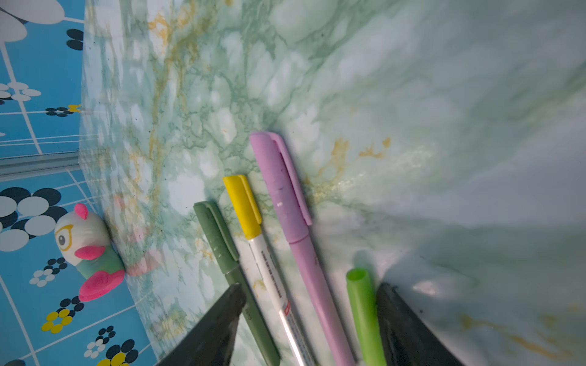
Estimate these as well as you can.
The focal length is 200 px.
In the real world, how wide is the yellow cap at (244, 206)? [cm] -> 1.4 cm
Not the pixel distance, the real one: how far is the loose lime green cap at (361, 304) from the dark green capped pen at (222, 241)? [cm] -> 11.4 cm
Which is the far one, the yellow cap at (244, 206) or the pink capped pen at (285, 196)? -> The yellow cap
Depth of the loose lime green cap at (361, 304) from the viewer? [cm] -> 9.3 cm
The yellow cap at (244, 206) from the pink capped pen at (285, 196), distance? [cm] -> 4.0 cm
